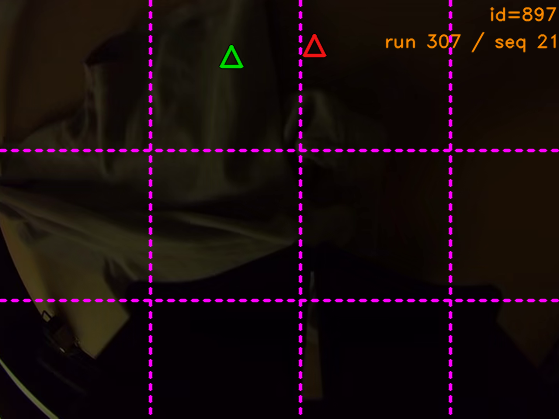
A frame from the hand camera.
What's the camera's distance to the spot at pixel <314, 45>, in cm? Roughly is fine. 13 centimeters
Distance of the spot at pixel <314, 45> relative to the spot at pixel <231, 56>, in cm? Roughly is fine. 5 centimeters
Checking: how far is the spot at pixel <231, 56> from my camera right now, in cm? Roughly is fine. 11 centimeters
